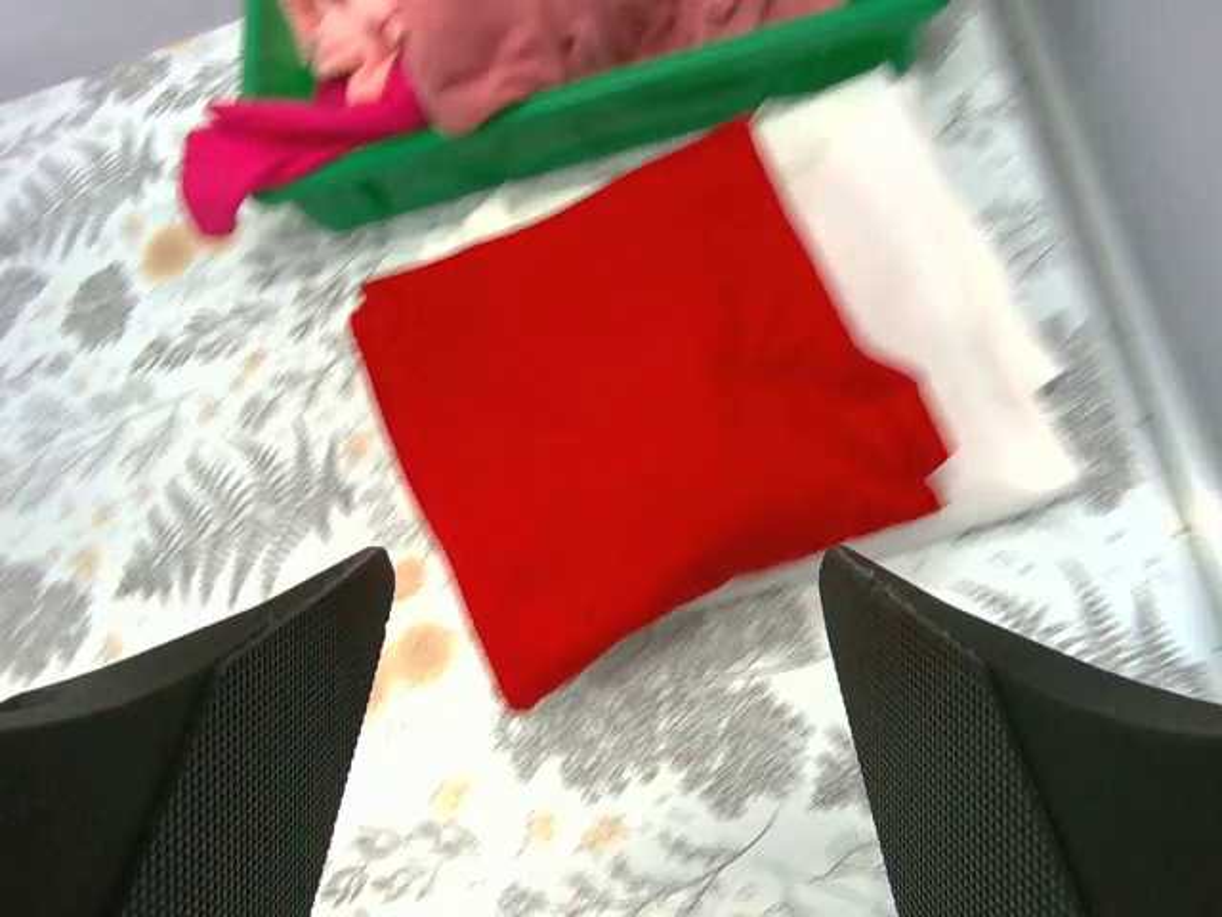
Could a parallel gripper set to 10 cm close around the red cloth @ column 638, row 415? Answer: no
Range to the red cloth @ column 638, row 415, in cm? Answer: 29.3 cm
